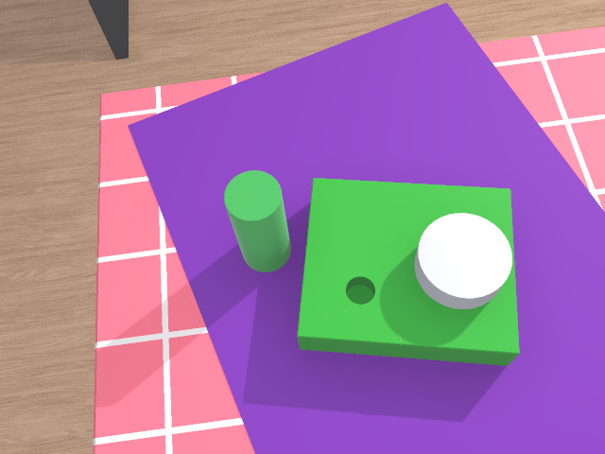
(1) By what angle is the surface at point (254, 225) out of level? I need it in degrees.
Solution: 89 deg
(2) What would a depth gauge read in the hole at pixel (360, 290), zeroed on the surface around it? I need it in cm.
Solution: 1.4 cm
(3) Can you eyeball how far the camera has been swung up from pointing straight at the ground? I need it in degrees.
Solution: 26 deg
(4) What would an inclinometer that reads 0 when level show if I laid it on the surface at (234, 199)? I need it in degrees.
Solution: 0 deg
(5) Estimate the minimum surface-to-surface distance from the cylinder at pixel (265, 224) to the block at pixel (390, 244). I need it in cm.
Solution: 1.2 cm
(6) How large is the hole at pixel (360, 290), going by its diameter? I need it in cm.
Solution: 1.8 cm
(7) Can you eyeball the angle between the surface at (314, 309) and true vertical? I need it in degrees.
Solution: 90 deg
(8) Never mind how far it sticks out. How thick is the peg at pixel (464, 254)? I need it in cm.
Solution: 5.3 cm
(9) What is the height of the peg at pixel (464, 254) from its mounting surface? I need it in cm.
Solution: 1.9 cm
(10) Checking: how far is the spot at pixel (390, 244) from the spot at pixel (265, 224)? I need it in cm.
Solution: 8.3 cm
